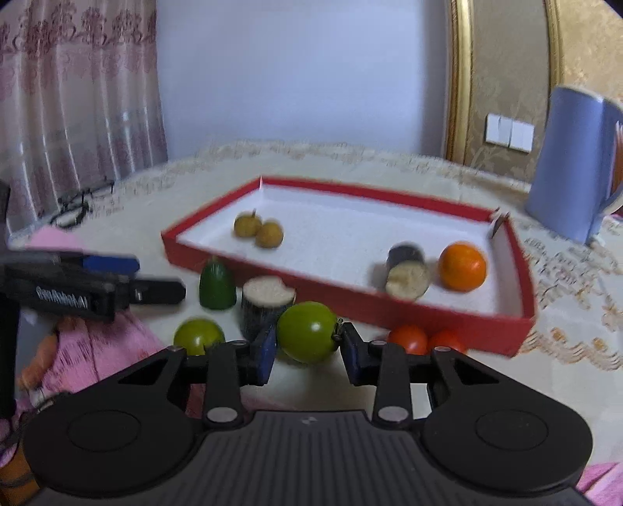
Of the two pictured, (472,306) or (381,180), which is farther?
(381,180)

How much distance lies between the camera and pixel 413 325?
17.3cm

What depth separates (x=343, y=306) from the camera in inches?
7.48

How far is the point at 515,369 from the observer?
0.489ft

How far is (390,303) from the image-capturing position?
0.172m

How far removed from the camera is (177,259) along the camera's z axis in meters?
0.252

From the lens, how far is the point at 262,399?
0.480 ft

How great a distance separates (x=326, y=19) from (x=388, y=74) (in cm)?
30.5

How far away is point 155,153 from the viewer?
3.904ft

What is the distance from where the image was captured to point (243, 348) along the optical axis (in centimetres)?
9.6

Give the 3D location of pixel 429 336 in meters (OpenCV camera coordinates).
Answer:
(0.078, 0.049, 0.172)

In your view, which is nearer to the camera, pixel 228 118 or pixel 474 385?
pixel 474 385

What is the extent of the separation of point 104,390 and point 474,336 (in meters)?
0.191

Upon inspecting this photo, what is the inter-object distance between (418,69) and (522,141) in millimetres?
412

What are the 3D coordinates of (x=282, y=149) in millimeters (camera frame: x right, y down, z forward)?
(-66, -274, 682)

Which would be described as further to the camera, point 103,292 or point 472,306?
point 472,306

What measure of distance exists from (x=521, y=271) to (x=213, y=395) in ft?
0.794
